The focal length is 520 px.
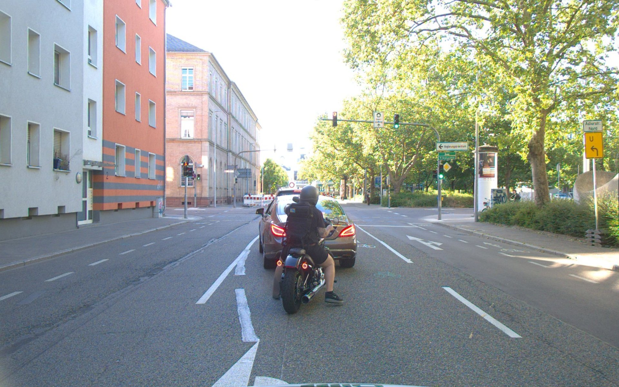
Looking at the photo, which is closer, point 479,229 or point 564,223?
point 564,223

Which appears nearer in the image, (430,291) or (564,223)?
(430,291)

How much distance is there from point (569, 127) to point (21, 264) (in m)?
20.7

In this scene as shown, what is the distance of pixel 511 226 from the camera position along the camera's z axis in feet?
72.4

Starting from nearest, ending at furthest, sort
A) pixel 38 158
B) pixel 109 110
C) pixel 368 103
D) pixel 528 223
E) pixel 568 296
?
pixel 568 296 < pixel 38 158 < pixel 528 223 < pixel 109 110 < pixel 368 103

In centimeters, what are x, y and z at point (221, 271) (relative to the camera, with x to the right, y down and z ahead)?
(-179, 149, 1003)

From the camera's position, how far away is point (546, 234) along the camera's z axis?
18.5 meters

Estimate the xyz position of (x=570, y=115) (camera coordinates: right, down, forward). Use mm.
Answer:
(10603, -2948, 21579)

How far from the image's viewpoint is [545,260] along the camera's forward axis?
40.8ft

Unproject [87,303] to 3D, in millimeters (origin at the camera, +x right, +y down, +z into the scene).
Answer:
(-3254, 1548, 7452)

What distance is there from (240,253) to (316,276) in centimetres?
667

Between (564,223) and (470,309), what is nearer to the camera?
(470,309)

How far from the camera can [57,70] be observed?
18.6 metres

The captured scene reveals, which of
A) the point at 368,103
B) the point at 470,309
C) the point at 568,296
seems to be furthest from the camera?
the point at 368,103

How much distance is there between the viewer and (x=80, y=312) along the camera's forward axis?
6942mm

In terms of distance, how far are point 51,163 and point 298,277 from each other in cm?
1394

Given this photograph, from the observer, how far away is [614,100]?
23.4 metres

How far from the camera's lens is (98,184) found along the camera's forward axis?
21.9 meters

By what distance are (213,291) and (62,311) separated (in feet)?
7.04

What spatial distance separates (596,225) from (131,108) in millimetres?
20423

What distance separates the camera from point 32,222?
16.4 metres

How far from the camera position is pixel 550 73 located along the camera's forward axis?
70.9ft

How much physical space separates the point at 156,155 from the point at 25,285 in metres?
21.3
